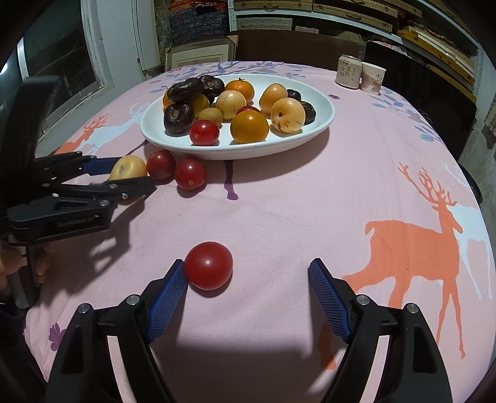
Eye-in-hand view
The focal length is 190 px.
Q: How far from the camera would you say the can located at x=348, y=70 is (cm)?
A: 33
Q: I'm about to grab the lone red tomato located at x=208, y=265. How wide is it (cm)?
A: 3
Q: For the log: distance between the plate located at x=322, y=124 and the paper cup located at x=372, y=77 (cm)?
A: 37
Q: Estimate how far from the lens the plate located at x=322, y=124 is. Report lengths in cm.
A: 18
